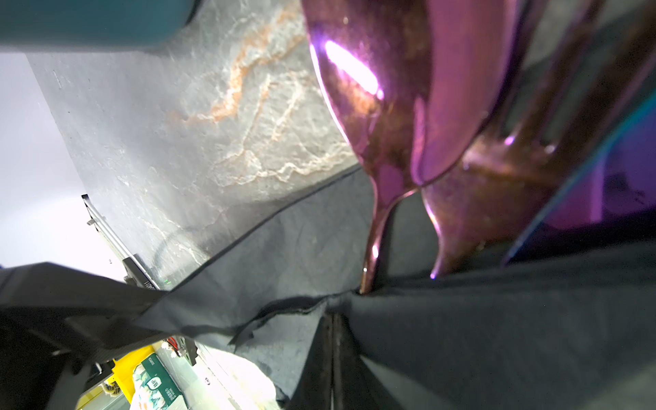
Can you tell if the spot at (182, 133) is more than 5 centimeters away from the camera?
Answer:
Yes.
Can you tell if the spot at (602, 227) is more than 3 centimeters away from the camera?
Answer:
Yes.
Can you tell if the spot at (385, 86) is more than 10 centimeters away from the camera?
Answer:
No.
Can you tell if the spot at (286, 319) is more than 5.3 centimeters away from the camera?
Answer:
Yes.
